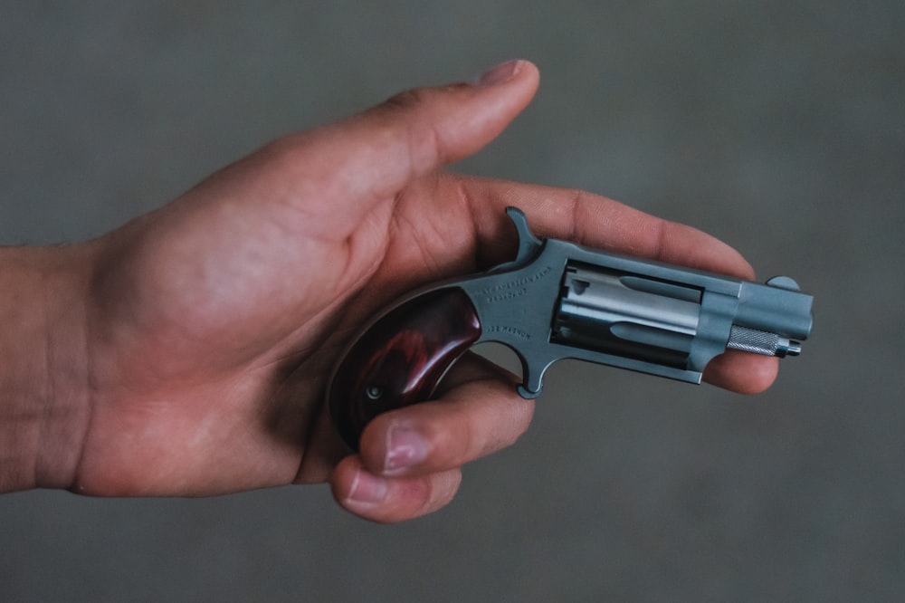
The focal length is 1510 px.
Prompt: How far does the mini revolver seen at (562, 323) lie from the point of view of this shot? (in centimeters)
Response: 37.5 cm.

Prompt: Report the point-to-point distance between the mini revolver seen at (562, 323) and point (496, 320). (in centimeters)
Response: 1.7 cm.

Prompt: What is the distance between the camera and point (496, 320)? (in centimeters)
Response: 37.4 cm.

Prompt: Roughly how far is point (295, 399) from point (185, 308) in the actual scene? (in centimeters)
Response: 5.4 cm.

Prompt: So is point (295, 399) further from the camera than 20 cm, would you say?
Response: Yes.

